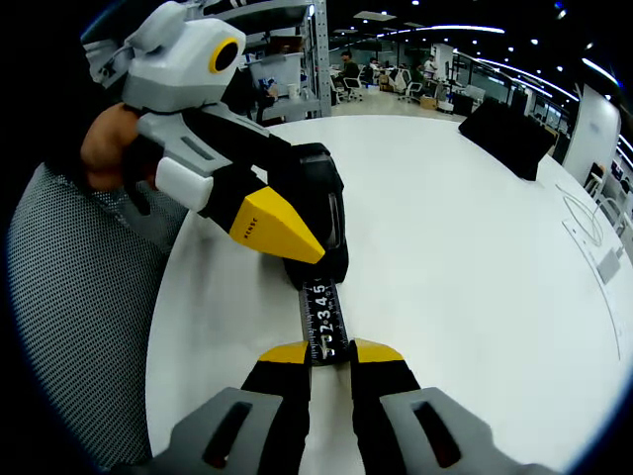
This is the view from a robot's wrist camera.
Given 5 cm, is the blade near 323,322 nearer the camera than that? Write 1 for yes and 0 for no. 0
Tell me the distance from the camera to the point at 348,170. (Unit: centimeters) about 26.3 cm
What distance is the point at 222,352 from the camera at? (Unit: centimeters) about 12.1 cm
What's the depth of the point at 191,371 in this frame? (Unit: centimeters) about 10.9 cm
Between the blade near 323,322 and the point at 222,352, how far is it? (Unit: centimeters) about 7.8 cm
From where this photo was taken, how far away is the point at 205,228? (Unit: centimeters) about 20.8 cm
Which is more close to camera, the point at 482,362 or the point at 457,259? the point at 482,362
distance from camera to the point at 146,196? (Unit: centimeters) about 18.5 cm
